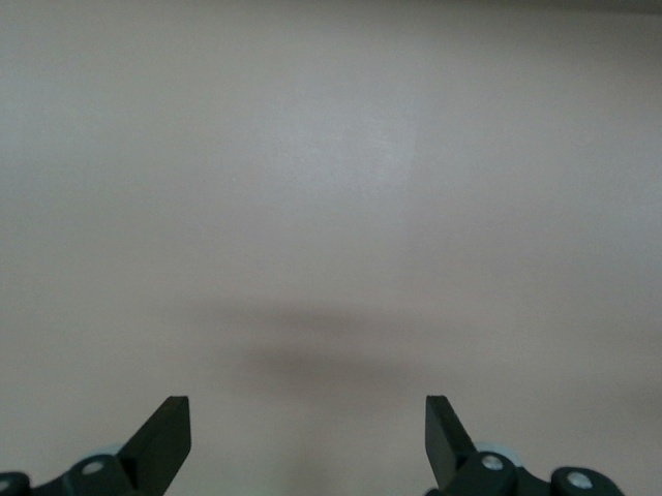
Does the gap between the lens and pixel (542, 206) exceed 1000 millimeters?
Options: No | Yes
No
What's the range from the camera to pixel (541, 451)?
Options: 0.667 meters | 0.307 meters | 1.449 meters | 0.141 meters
0.667 meters
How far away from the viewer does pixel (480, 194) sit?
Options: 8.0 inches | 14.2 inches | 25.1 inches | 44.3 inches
25.1 inches
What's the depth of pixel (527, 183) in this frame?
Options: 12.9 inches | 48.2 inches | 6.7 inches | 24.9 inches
24.9 inches
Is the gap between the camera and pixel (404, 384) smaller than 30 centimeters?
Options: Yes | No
No
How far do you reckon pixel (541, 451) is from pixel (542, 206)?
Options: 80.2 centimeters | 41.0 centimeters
41.0 centimeters
